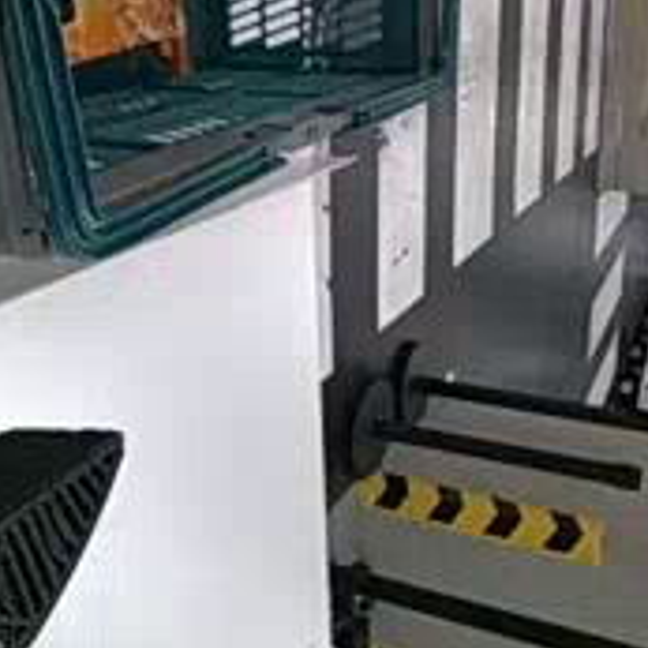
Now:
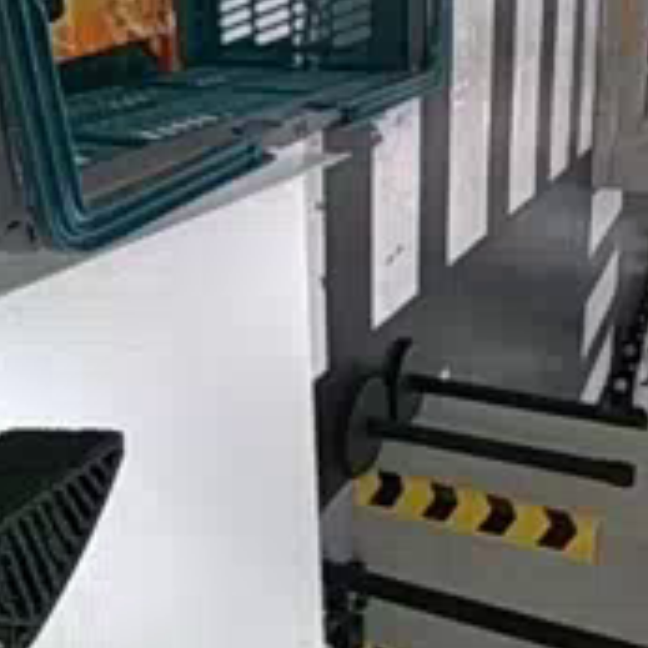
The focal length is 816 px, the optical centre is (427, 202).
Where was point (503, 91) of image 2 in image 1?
[510, 93]
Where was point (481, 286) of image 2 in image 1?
[486, 288]
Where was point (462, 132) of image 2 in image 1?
[468, 134]
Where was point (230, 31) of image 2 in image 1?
[239, 35]
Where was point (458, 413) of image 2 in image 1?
[465, 416]
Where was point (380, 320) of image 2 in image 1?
[385, 321]
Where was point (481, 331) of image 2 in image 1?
[486, 333]
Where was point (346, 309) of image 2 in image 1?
[352, 310]
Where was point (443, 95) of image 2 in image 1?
[450, 97]
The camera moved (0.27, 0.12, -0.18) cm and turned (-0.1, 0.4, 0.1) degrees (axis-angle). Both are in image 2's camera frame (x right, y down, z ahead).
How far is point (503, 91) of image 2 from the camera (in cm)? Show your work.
Same point in image 1: (510, 93)
Lens distortion: small
Corrected for the turn = (510, 93) rotated by (0.1, -0.4, -0.1) degrees = (504, 91)
Shift in x = 504 − 503 = 1 px, too small to triangulate
Estimated depth ≈ 391.8 cm
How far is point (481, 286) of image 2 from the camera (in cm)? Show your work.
Same point in image 1: (486, 288)
Lens distortion: small
Corrected for the turn = (486, 288) rotated by (0.1, -0.4, -0.1) degrees = (480, 286)
Shift in x = 480 − 481 = -1 px, too small to triangulate
Estimated depth ≈ 390.9 cm
